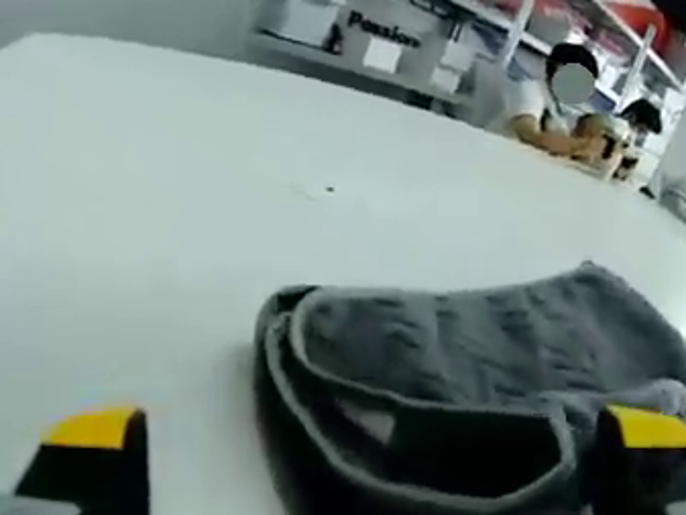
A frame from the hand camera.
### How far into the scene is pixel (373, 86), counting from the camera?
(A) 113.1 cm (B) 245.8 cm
B

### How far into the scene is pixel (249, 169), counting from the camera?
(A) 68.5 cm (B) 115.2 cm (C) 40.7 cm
C

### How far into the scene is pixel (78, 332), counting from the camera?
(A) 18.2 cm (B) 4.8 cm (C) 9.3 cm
A

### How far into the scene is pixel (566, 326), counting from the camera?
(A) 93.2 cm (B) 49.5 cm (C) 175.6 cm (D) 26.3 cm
D

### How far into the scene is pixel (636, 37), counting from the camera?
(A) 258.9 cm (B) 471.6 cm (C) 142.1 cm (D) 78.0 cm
A

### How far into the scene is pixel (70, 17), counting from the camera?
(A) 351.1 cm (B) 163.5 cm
B

